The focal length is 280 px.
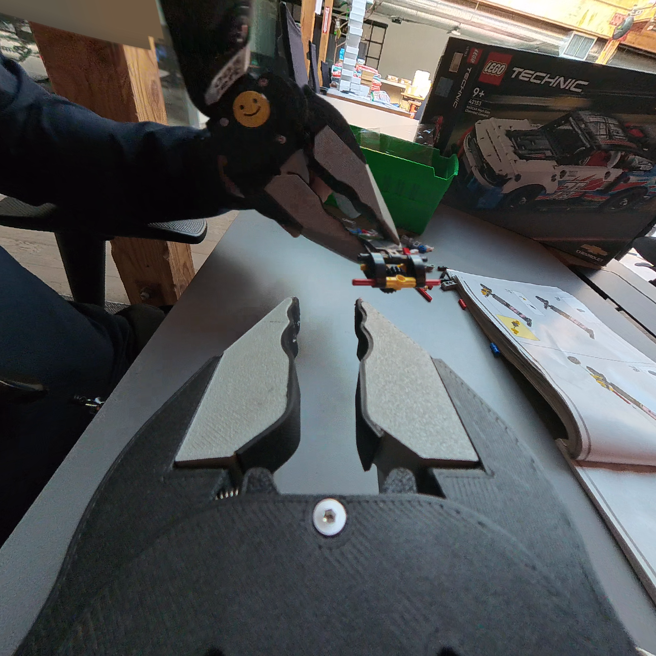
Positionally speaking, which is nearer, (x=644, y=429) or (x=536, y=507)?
(x=536, y=507)

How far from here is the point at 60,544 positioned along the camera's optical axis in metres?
0.127

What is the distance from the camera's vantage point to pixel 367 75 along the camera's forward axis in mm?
3502

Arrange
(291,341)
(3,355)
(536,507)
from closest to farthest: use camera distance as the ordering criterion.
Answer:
(536,507) < (291,341) < (3,355)

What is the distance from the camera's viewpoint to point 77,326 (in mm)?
256

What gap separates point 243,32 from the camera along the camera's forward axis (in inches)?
5.89

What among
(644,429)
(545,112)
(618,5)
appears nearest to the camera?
(644,429)

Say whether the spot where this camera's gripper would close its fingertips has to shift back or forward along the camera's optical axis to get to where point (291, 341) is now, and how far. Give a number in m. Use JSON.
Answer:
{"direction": "back", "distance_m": 0.035}

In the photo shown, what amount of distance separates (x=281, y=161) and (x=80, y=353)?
0.778 feet

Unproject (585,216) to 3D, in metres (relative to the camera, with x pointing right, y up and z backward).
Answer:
(0.485, 0.211, -0.519)

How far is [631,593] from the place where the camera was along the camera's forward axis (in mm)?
154

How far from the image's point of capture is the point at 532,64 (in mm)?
466

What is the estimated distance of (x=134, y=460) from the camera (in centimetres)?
6.3

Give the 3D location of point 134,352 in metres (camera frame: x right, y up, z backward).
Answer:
(-0.232, -0.029, -0.329)

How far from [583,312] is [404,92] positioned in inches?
222.76

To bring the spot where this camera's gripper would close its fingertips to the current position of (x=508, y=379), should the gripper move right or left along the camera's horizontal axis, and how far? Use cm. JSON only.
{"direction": "right", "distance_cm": 17.2}

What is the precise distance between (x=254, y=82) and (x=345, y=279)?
0.195 m

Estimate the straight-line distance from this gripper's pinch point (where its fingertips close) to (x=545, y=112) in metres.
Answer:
0.628

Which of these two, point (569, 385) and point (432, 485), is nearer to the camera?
point (432, 485)

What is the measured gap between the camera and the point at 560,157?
1.650 ft

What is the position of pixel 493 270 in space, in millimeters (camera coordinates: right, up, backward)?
(260, 90, -433)

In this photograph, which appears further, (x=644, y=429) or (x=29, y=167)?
(x=29, y=167)

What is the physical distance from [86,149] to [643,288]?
850 millimetres

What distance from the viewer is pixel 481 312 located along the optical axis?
314 millimetres

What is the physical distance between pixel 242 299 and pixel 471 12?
752.1 centimetres

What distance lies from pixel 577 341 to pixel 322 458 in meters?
0.328

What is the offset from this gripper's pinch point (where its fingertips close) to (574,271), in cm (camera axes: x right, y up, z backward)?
(46.0, 9.1, -36.0)
